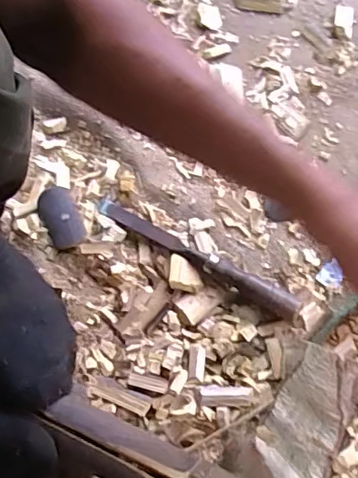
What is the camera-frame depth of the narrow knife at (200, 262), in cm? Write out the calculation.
Edges: (101, 212), (300, 314)
Real size across the view ≈ 24.0 cm
Apparent size = √((300 − 101)² + (314 − 212)²) = 224 px
Focal length ≈ 530 px
Distance from the camera = focal length × real size / apparent size = 530 × 24.0 / 224 = 56.8 cm
